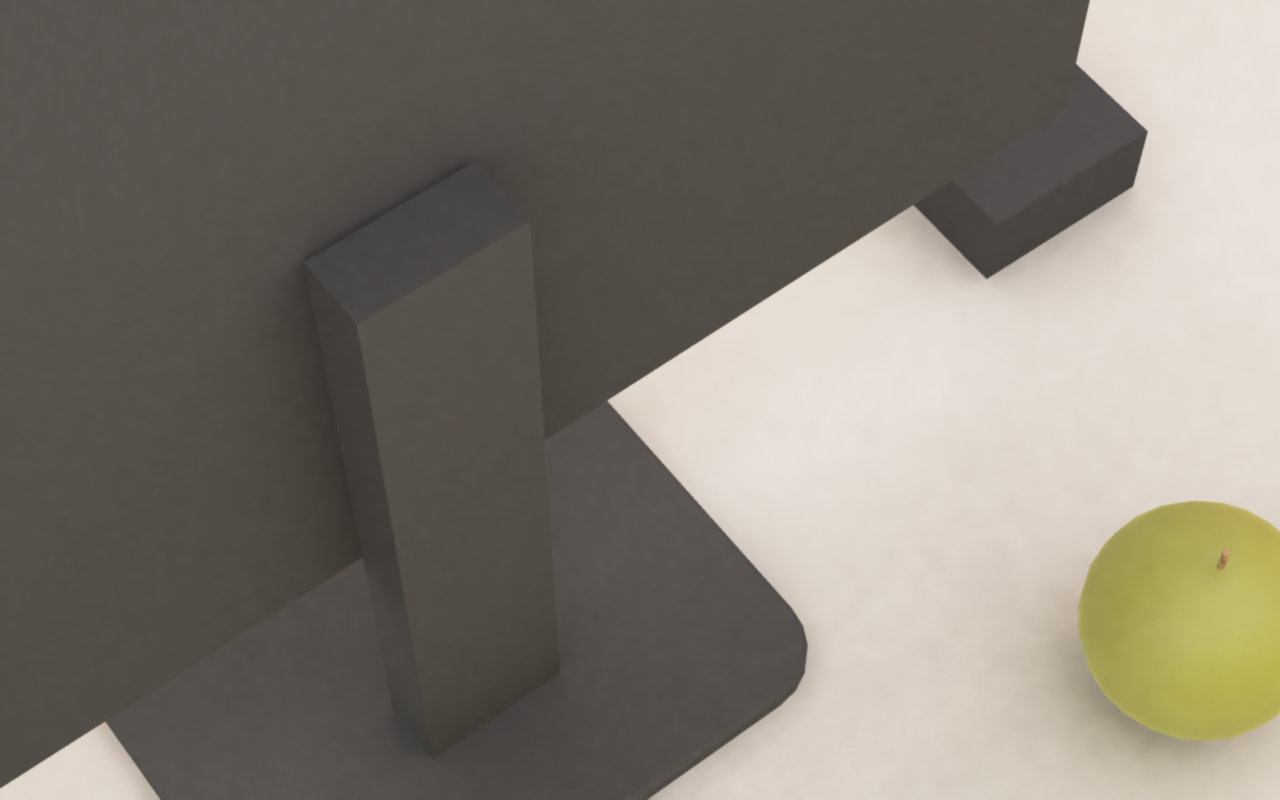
Input: How much farther off is the surface at (x=1166, y=67) than the surface at (x=379, y=682) in mm?
Output: 162
Input: Quick one: depth of the surface at (x=539, y=704) in mm?
Output: 891
Input: What's the length of the vector from the surface at (x=733, y=725) to the surface at (x=1166, y=741) in mm?
Output: 153
Input: please estimate depth for the surface at (x=184, y=786)
Measure in mm.
Output: 875
Input: What's the depth to the surface at (x=1166, y=741) in mm?
Output: 894
Input: please estimate depth for the surface at (x=733, y=725)
Measure in mm.
Output: 887
